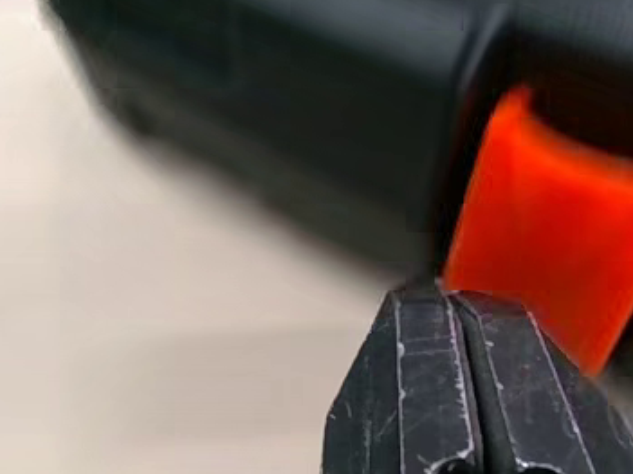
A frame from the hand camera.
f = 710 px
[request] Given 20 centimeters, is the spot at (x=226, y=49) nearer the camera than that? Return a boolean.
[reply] True
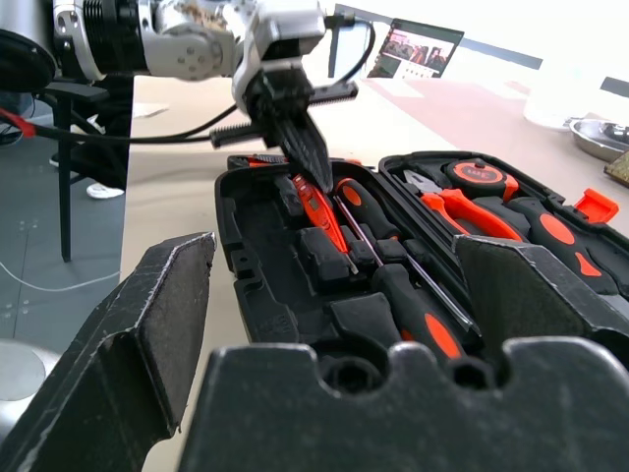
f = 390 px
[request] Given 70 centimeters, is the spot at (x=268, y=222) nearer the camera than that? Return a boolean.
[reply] True
